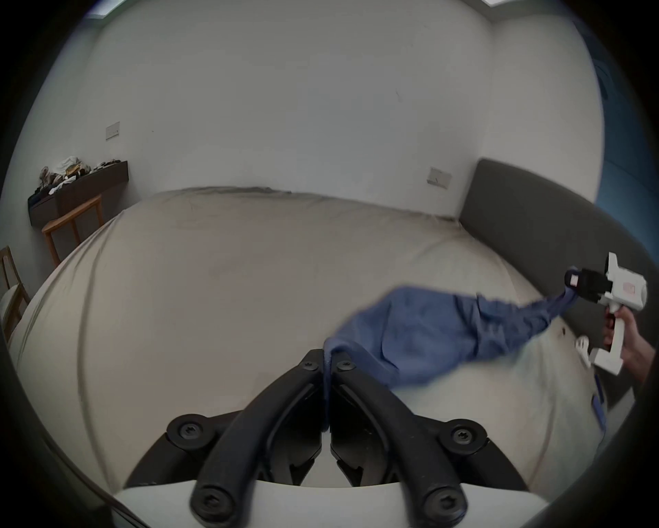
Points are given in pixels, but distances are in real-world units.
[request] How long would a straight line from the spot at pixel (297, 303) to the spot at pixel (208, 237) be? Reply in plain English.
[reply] The segment joining the spot at pixel (297, 303) and the spot at pixel (208, 237) has a length of 36.2 centimetres.
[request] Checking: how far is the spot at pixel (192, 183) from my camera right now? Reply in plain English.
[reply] The estimated depth of the spot at pixel (192, 183) from the camera is 87.3 centimetres.
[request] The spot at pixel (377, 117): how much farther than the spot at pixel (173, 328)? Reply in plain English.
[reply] The front-to-back separation from the spot at pixel (173, 328) back to the spot at pixel (377, 117) is 55.8 centimetres.
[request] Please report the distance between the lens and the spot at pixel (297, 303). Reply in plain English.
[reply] Relative to the camera, the spot at pixel (297, 303) sits at a depth of 35.6 centimetres.
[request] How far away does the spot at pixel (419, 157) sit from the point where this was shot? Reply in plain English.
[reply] From the viewpoint of this photo, the spot at pixel (419, 157) is 93.9 centimetres away.
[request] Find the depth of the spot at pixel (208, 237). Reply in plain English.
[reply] Seen from the camera, the spot at pixel (208, 237) lies at a depth of 50.1 centimetres.
